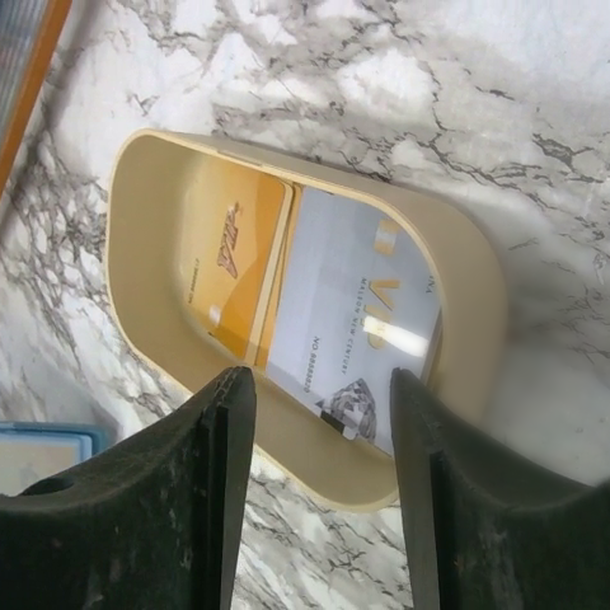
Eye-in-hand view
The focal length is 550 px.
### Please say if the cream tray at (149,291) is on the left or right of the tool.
left

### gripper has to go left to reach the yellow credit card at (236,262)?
yep

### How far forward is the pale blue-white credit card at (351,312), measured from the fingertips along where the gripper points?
4.9 cm

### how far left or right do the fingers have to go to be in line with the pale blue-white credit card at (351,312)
1.0 cm to the right

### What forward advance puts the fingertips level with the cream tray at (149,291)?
10.3 cm

